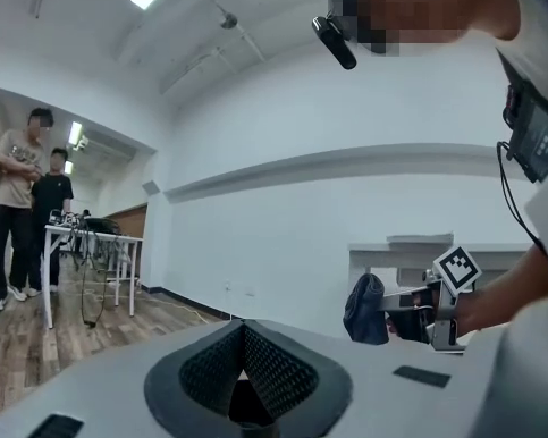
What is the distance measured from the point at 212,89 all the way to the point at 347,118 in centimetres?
206.3

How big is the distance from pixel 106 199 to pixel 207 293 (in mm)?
5031

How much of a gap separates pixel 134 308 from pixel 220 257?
1.100m

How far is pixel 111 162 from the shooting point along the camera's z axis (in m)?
3.441

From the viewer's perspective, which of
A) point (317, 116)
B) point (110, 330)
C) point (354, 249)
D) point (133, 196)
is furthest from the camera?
point (133, 196)

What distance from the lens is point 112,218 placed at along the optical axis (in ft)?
11.153

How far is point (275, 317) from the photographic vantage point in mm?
1303

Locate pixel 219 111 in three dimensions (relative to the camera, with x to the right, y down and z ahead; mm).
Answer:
(-638, -1383, 1938)

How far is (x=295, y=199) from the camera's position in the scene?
1.462 metres

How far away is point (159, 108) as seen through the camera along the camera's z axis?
7.010 feet

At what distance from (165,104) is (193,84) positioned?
0.615 meters

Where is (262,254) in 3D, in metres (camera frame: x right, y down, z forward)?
(-0.095, 0.313, 1.478)

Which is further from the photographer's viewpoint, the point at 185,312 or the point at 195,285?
the point at 195,285

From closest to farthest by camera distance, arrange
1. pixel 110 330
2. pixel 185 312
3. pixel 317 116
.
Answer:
pixel 110 330, pixel 317 116, pixel 185 312

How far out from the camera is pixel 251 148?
1.581 m

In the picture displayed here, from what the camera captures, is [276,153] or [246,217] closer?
[276,153]

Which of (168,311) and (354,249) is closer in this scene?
(354,249)

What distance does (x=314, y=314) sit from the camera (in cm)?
119.1

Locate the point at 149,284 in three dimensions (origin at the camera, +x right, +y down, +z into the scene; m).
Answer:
(-1.685, 0.884, 1.840)

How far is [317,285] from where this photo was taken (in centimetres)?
124.1

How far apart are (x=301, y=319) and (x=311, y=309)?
0.119 meters

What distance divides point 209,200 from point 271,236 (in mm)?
920

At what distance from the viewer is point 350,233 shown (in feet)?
4.043
